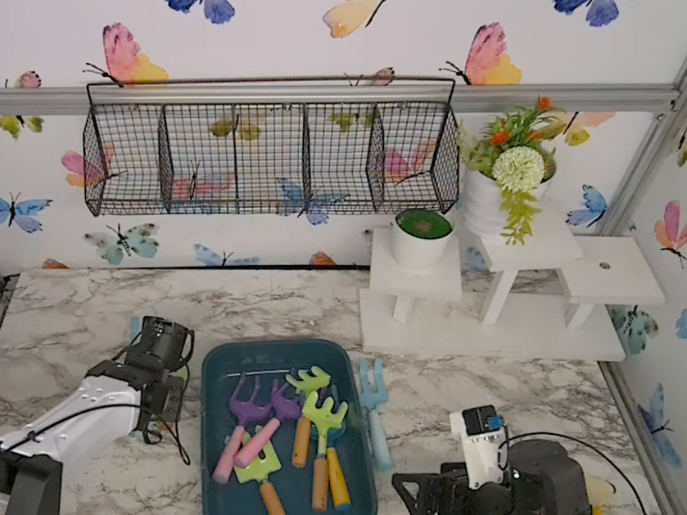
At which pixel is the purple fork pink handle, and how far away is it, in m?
(244, 412), 1.034 m
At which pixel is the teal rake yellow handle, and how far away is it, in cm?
(340, 494), 92.8 cm
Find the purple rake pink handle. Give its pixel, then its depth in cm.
(284, 405), 103.9 cm
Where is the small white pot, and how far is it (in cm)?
(424, 233), 97.3 cm
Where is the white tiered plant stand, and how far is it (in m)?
(534, 299), 1.215 m
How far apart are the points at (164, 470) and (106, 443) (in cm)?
36.2
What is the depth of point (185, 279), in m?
1.248
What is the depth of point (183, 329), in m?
0.789
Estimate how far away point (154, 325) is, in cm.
76.7
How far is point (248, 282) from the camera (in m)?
1.248
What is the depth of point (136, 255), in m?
1.259
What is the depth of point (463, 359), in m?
1.119
